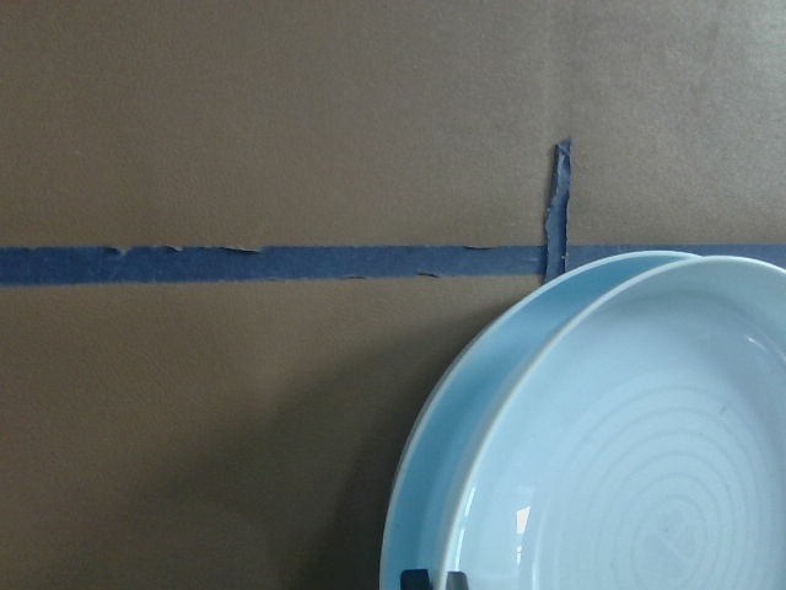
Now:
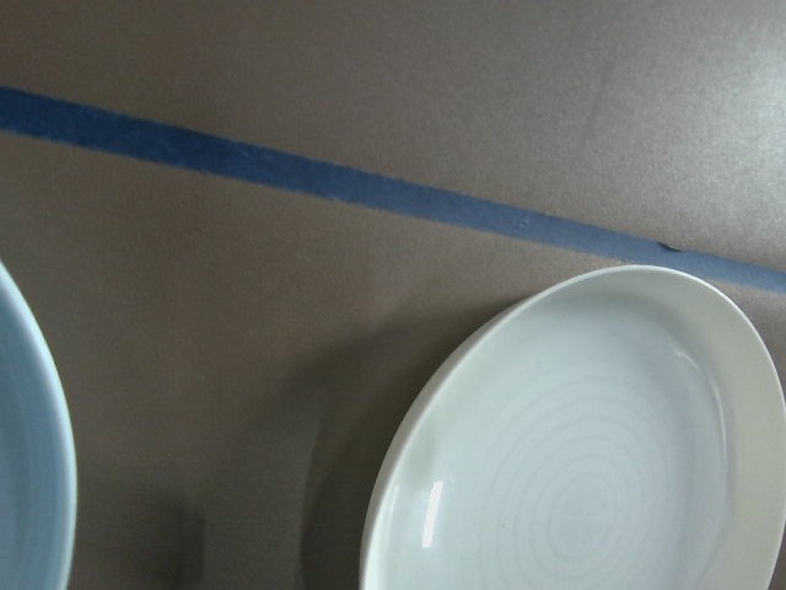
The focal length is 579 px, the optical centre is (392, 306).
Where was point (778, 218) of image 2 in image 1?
out of view
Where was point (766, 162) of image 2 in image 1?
out of view
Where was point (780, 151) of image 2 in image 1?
out of view
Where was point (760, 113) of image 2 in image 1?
out of view
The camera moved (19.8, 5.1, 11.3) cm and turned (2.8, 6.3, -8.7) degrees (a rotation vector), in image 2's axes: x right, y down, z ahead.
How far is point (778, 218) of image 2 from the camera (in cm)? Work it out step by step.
Same point in image 1: out of view, so can't triangulate
Depth by eye ≈ 27.3 cm
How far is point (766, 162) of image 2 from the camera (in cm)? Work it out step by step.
Same point in image 1: out of view, so can't triangulate
Depth by eye ≈ 26.6 cm
